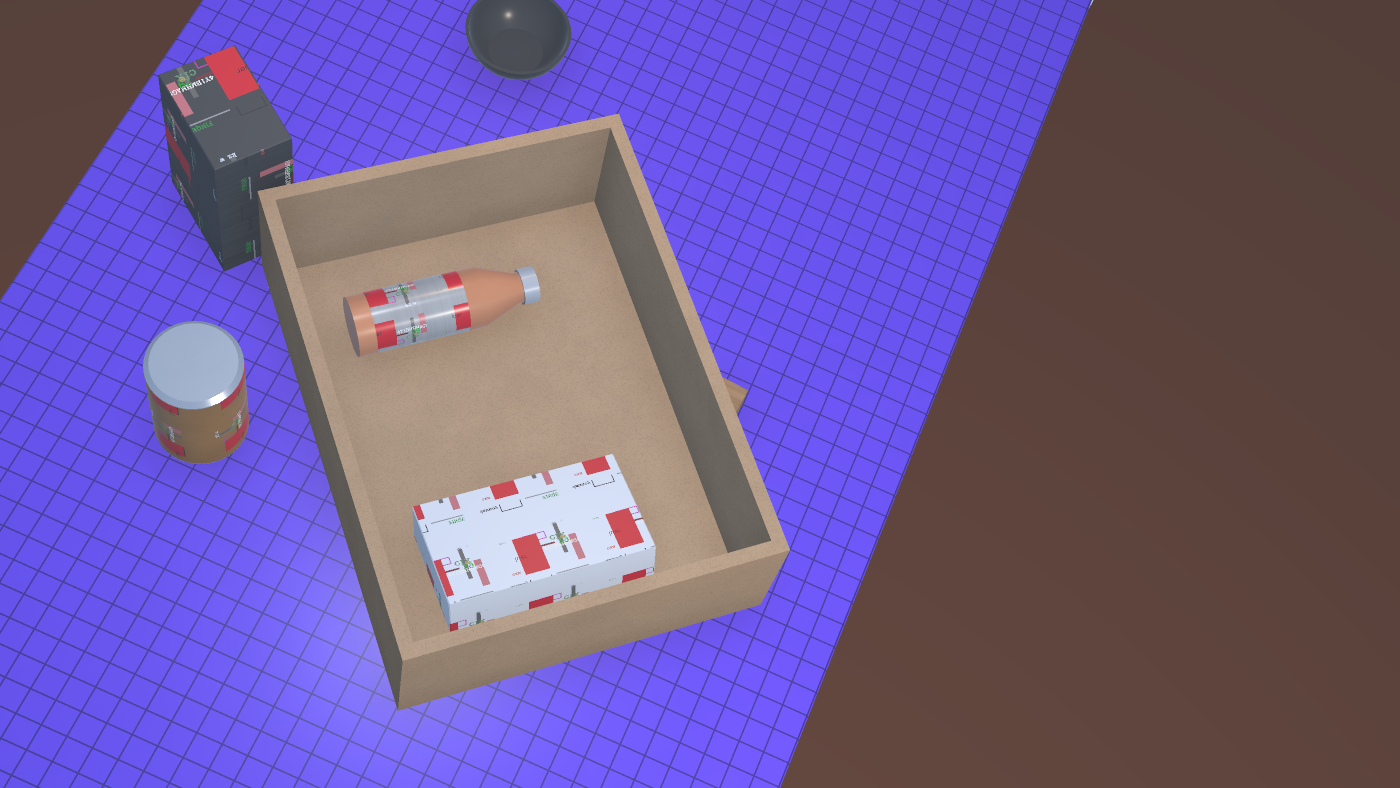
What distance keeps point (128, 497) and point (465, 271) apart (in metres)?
0.322

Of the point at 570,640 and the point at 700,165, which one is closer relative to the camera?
the point at 570,640

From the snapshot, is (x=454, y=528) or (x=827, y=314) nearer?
(x=454, y=528)

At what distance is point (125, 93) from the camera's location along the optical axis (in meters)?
2.827

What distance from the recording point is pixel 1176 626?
107.45 inches

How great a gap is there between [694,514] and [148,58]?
1.528m

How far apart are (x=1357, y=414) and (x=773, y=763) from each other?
1.621m

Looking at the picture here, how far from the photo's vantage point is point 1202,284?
2975 millimetres

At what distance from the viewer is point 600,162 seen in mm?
1719

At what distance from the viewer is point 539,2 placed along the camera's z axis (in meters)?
1.829

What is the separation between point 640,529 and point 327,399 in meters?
0.260

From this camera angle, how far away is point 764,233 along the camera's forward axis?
179.3 centimetres

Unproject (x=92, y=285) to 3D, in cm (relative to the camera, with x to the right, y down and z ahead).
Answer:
(-49.6, -8.9, 166.9)

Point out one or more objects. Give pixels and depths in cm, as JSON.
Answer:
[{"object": "bottle", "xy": [435, 307], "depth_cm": 165.3}, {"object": "box", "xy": [532, 541], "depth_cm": 157.2}]

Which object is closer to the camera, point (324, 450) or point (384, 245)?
point (324, 450)

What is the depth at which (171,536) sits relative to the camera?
1.587 meters

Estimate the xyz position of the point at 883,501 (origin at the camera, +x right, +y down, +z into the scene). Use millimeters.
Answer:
(152, 89, 1698)

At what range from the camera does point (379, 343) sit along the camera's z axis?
64.86 inches
